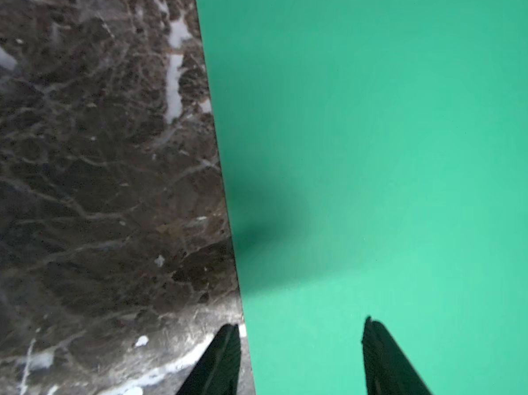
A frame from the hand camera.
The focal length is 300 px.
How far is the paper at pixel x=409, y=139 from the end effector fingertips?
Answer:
0.100 metres
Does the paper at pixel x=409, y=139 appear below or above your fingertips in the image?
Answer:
above
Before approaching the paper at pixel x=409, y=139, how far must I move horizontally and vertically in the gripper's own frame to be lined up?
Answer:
right 0.056 metres; up 0.033 metres
